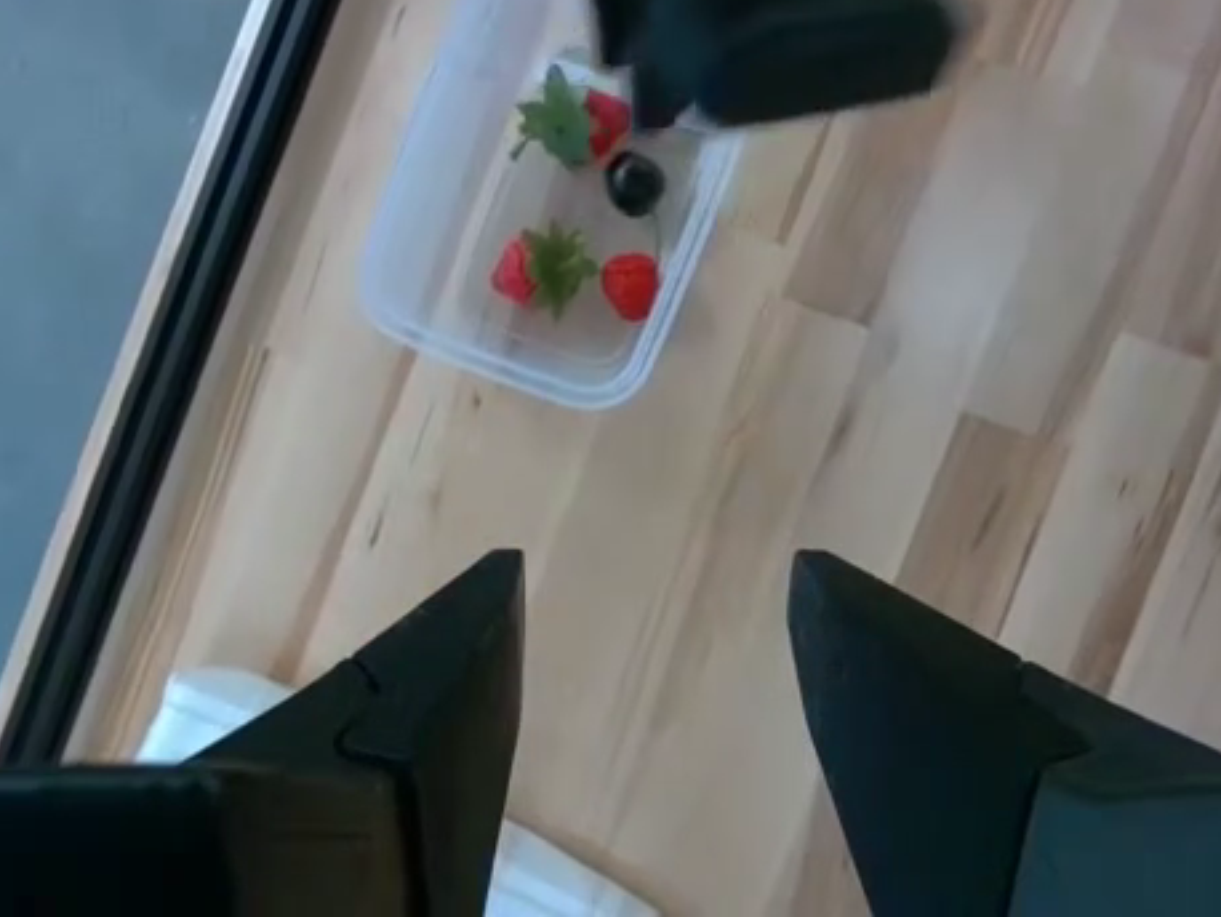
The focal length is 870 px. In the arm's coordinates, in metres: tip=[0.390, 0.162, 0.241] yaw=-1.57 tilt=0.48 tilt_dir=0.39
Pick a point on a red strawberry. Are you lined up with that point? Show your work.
Red strawberry: at (627, 275)
Where the gripper would land: (739, 545)
Gap right in the image ≈ -0.042 m
Gap up in the image ≈ 0.109 m
Image right, in the arm's axes = (cos(yaw), sin(yaw)) = (cos(-1.57), sin(-1.57)) = (0.001, -1.000)
Image up, in the arm's axes = (-sin(yaw), cos(yaw)) = (1.000, 0.001)
Move = gap right * image right + gap up * image up = -0.042 * (0.001, -1.000) + 0.109 * (1.000, 0.001) = (0.109, 0.042) m
Target = tip + move = (0.390, 0.162) + (0.109, 0.042) = (0.499, 0.204) m
Length of the move = sqrt(0.109^2 + 0.042^2) = 0.117 m
Lined up (within 0.02 m)? 0.117 >= 0.02, so no
